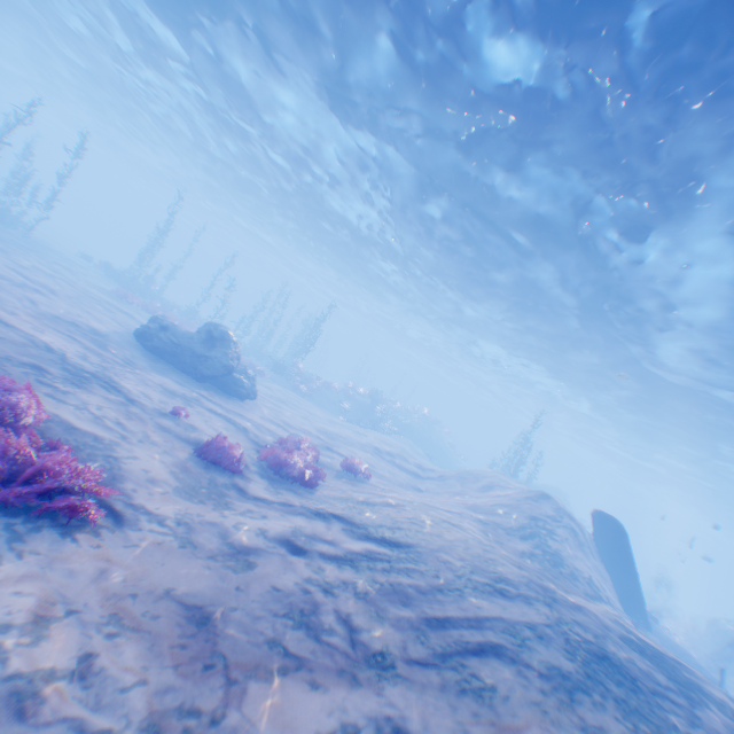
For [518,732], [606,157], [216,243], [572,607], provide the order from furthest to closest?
[216,243]
[606,157]
[572,607]
[518,732]

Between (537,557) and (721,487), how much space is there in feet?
130

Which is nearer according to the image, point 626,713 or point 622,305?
point 626,713

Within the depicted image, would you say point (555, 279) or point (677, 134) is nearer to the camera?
point (677, 134)

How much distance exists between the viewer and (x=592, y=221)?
13523 millimetres

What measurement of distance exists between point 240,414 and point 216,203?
40570mm

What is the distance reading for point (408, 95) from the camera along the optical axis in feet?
42.5

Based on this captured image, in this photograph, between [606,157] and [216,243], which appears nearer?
[606,157]

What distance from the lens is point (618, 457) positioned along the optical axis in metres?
47.7

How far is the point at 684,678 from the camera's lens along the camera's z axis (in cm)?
531

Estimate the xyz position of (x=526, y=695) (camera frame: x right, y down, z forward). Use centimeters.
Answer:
(165, 338, 378)

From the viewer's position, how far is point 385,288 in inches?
1448

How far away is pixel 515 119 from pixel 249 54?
39.4 ft

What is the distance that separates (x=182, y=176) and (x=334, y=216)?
1000 inches

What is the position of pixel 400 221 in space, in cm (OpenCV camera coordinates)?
(203, -869, 2198)

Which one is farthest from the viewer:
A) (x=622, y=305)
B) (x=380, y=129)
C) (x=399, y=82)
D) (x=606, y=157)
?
(x=622, y=305)

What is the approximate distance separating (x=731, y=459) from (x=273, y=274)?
226ft

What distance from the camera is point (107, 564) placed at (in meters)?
4.02

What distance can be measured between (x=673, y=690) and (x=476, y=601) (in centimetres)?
256

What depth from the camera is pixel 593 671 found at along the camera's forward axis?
4418mm

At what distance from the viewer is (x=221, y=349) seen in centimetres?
1470

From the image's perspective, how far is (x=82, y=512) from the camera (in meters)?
4.29

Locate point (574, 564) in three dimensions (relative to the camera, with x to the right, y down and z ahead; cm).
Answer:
(536, 512, 950)
